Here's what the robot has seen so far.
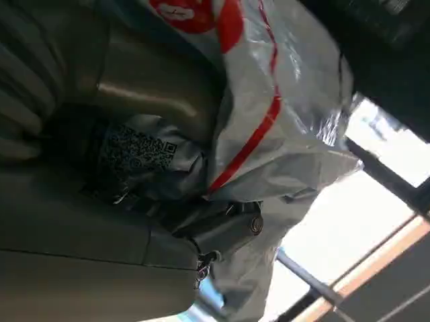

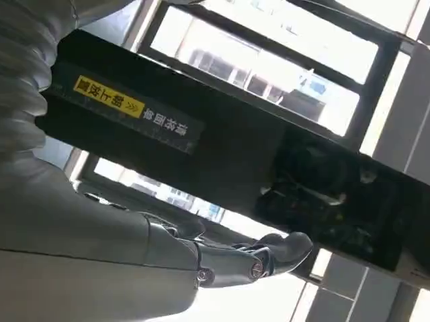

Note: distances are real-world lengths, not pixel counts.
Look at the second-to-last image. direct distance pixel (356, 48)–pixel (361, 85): 3.6 cm
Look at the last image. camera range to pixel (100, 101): 43.4 cm
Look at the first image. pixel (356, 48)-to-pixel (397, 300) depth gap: 183.5 cm
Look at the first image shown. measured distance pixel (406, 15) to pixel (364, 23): 3.6 cm
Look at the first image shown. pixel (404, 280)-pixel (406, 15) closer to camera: Pixel (406, 15)
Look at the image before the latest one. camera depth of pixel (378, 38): 26.5 cm
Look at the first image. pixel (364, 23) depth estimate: 26.6 cm
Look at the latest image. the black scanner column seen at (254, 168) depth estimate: 42.6 cm
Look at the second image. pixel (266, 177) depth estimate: 42.6 cm
